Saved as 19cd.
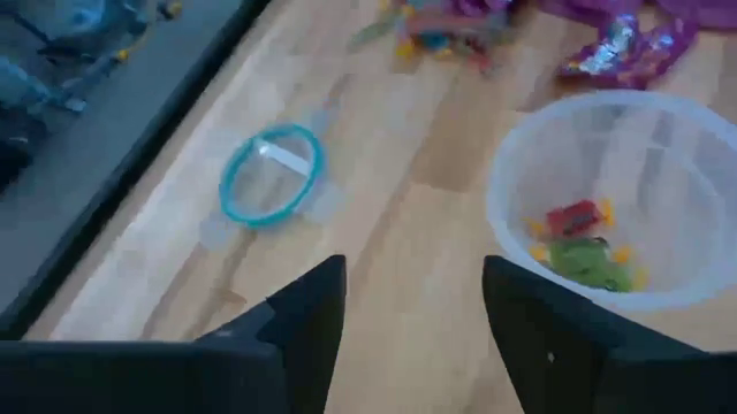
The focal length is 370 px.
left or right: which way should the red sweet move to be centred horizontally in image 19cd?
Left

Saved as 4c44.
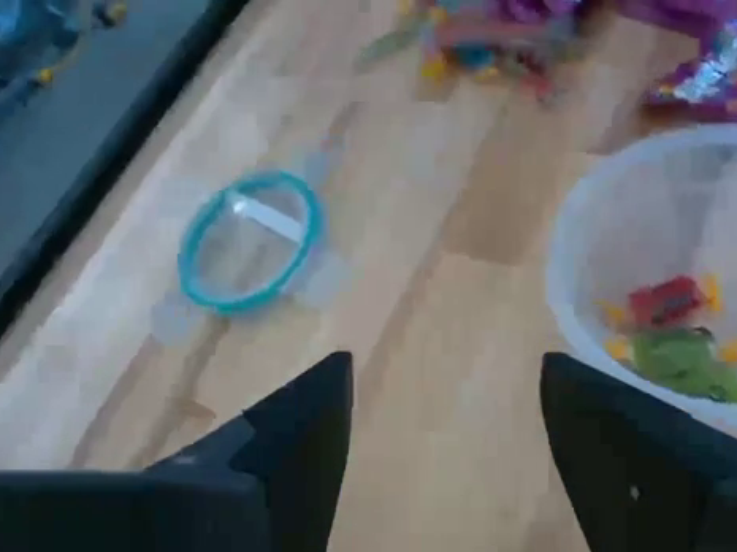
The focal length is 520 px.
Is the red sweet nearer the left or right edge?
Right

